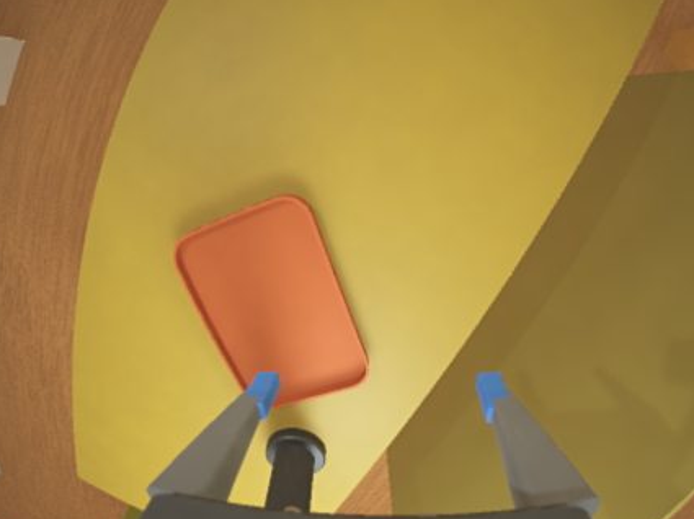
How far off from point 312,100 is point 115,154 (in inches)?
9.43

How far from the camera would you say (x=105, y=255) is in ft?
1.402

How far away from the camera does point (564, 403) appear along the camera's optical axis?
561 millimetres

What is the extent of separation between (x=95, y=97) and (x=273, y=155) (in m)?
1.132

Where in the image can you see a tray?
(273,299)

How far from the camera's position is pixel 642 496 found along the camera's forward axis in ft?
1.060

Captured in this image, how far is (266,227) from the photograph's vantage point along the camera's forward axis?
16.18 inches

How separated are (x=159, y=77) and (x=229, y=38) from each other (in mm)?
89

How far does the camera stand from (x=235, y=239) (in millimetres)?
416

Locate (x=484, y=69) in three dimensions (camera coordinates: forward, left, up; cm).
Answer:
(35.3, -13.7, 20.4)

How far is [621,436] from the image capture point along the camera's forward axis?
1.354 ft

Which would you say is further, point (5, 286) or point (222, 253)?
point (5, 286)

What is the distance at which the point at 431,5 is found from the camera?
13.15 inches

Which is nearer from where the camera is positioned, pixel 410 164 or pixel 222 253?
pixel 410 164

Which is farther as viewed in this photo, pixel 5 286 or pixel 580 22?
pixel 5 286

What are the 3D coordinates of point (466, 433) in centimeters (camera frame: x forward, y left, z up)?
(79.5, -27.4, -40.1)

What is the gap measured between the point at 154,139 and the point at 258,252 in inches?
7.06

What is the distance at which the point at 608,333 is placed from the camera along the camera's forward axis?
539 mm
